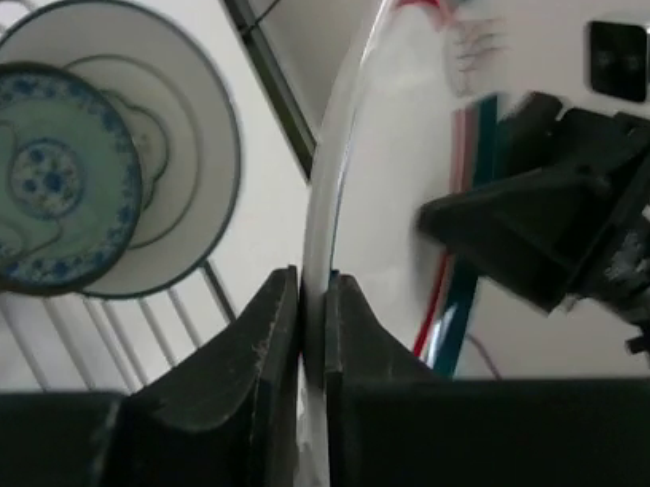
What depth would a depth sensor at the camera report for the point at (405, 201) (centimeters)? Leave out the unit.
22.7

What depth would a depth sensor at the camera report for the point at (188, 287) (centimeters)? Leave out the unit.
59.5

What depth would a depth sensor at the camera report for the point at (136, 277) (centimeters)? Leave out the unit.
42.8

